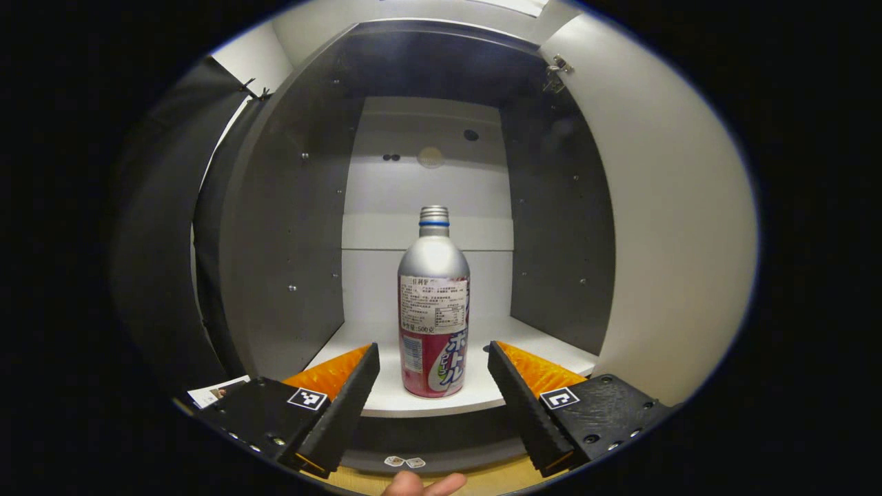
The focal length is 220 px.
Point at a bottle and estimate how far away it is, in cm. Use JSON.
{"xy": [433, 267], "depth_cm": 15.3}
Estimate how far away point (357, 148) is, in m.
0.409
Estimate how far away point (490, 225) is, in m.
0.441
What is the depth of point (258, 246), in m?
0.132
